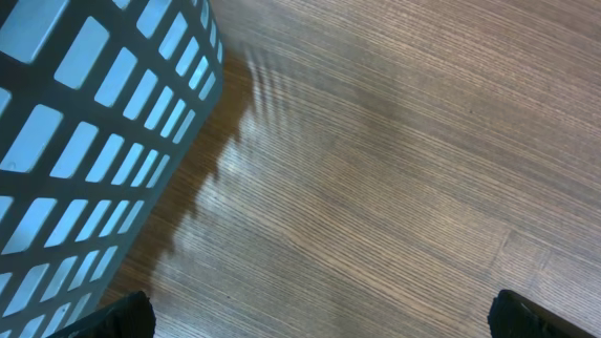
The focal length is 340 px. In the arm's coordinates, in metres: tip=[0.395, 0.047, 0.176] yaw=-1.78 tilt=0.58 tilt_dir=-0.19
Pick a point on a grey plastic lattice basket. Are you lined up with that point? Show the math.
Grey plastic lattice basket: at (105, 67)
Where the gripper would land: (325, 260)
Gap right in the picture ≈ -0.090 m
Gap up in the picture ≈ 0.089 m
Picture right, in the arm's axes = (cos(yaw), sin(yaw)) = (cos(-1.78), sin(-1.78)) = (-0.208, -0.978)
Picture up, in the arm's axes = (-sin(yaw), cos(yaw)) = (0.978, -0.208)
Move = gap right × picture right + gap up × picture up = -0.090 × (-0.208, -0.978) + 0.089 × (0.978, -0.208) = (0.106, 0.070) m
Target = tip + move = (0.395, 0.047) + (0.106, 0.070) = (0.501, 0.117) m
Length of the move = √(0.106² + 0.070²) = 0.127 m
Lined up (within 0.02 m)? 0.127 ≥ 0.02, so no
